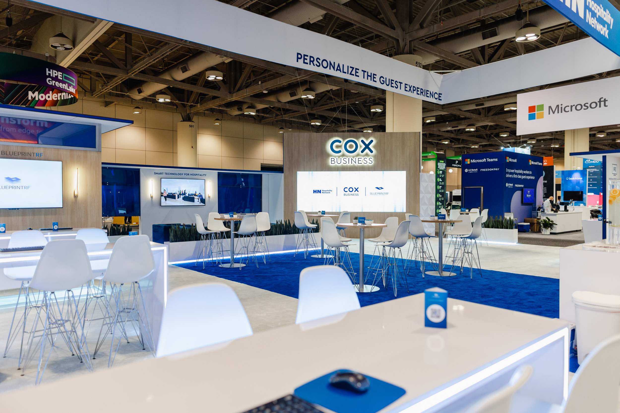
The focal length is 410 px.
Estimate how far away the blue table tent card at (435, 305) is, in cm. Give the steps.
Endpoints: (436, 287), (435, 327)
Actual size ≈ 15.9 cm
Apparent size = √((436 - 435)² + (327 - 287)²) = 40 px
Distance from the camera = focal length × actual size / apparent size = 410 × 15.9 / 40 = 163.0 cm
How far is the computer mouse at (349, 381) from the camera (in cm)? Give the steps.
Endpoints: (331, 376), (369, 385)
Actual size ≈ 10.3 cm
Apparent size = √((369 - 331)² + (385 - 376)²) = 39 px
Distance from the camera = focal length × actual size / apparent size = 410 × 10.3 / 39 = 108.3 cm
